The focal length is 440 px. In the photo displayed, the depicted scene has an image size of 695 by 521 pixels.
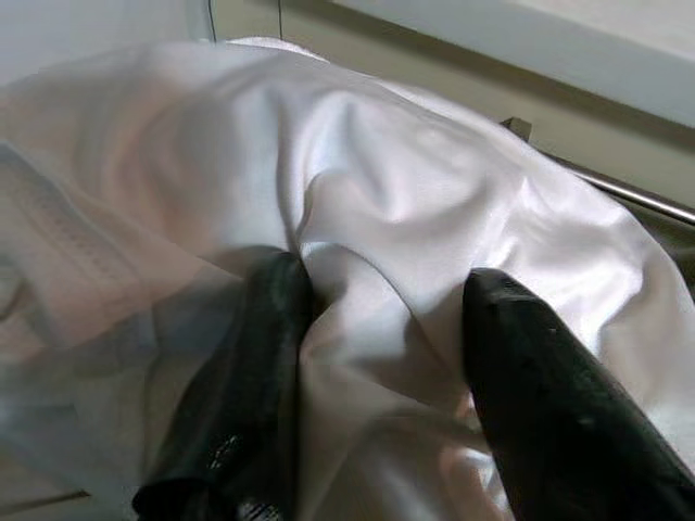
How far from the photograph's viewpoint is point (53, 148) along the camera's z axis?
113 mm

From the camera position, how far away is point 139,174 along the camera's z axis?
0.108 m

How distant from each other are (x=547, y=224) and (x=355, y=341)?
0.081 meters

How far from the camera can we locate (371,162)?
104mm

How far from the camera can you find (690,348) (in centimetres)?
11.7

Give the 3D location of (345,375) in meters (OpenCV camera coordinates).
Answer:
(0.000, 0.020, 0.075)

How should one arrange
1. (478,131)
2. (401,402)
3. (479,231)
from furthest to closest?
(478,131), (479,231), (401,402)

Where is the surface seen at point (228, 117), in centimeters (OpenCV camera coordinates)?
(-2.8, -3.3, 10.8)

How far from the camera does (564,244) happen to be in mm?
125

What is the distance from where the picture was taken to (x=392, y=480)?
0.221ft

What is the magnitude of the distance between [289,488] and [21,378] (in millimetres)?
65

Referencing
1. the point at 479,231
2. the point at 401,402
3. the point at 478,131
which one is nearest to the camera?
the point at 401,402

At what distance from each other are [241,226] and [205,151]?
2.2cm

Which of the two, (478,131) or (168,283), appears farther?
(478,131)

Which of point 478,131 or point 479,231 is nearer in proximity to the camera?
point 479,231

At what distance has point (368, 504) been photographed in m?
0.066

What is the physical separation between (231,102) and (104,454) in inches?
3.28

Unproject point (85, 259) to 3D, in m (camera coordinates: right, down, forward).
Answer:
(-0.053, 0.001, 0.091)

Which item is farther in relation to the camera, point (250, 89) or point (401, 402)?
point (250, 89)

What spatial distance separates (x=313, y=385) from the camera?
0.073m

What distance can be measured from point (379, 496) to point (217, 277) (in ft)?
0.167

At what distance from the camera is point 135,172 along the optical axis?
10.8cm

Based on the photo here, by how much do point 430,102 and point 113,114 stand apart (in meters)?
0.101
